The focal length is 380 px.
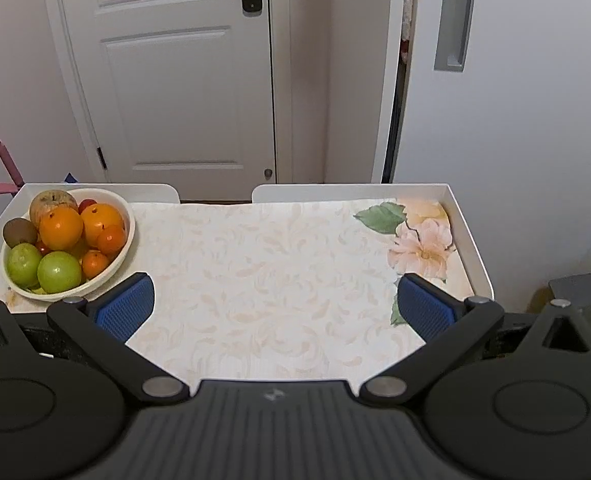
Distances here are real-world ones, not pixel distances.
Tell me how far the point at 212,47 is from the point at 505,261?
111.4 cm

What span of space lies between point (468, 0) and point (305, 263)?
15.71 inches

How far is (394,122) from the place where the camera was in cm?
53.2

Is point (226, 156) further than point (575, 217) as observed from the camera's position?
Yes

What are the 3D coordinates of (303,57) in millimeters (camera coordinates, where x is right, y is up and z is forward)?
(33, 619, 1199)

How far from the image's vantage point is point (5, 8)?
2.504ft

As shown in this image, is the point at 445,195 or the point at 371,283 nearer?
the point at 371,283

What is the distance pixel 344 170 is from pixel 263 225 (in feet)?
1.662

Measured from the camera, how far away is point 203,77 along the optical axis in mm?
1245

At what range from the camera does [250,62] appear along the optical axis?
120.7 cm

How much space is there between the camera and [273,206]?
20.53 inches

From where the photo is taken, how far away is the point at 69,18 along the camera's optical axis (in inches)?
40.54

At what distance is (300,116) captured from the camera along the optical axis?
4.497 feet

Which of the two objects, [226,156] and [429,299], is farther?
[226,156]

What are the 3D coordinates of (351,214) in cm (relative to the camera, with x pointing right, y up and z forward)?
(7.6, 3.3, 51.2)

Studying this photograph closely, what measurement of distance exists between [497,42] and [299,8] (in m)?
0.853

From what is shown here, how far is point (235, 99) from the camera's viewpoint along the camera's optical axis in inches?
51.70

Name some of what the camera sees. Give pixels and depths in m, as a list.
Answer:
- sliding door [523, 51]: 0.427 m
- floral tablecloth [268, 271]: 0.450 m
